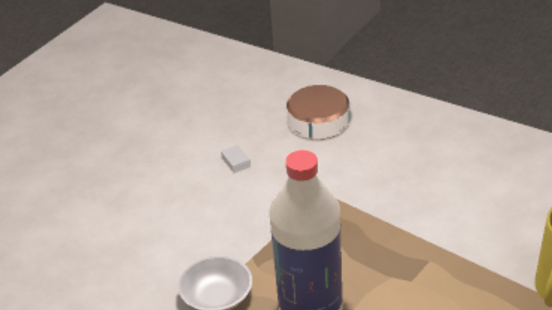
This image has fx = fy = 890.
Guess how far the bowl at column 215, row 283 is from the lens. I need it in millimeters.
Roughly 1001 mm

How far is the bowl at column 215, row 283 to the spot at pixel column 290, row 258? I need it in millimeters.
Roughly 155 mm

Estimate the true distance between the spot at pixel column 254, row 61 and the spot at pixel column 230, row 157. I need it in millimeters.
Roughly 242 mm

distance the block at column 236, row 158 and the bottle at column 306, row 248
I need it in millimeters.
Roughly 320 mm

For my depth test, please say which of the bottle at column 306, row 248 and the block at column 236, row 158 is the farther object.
The block

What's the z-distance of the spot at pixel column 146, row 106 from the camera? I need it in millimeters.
Roughly 1285 mm

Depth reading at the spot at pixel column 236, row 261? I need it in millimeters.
Roughly 999 mm

